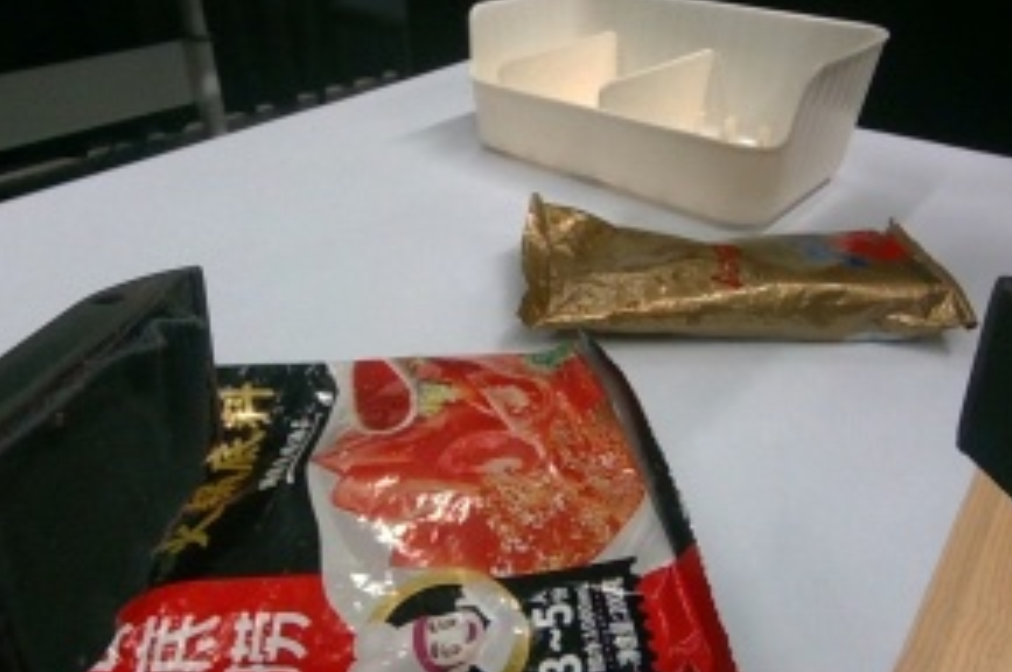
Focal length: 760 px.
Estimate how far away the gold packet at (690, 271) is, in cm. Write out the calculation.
Real size ≈ 18.7 cm
Edges: (522, 261), (958, 287)
Size in the image = √((958 - 522)² + (287 - 261)²) = 437 px
Depth = focal length × real size / size in the image = 760 × 18.7 / 437 = 32.5 cm
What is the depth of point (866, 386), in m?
0.30
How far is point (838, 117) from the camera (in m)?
0.43
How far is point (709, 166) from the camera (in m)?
0.41
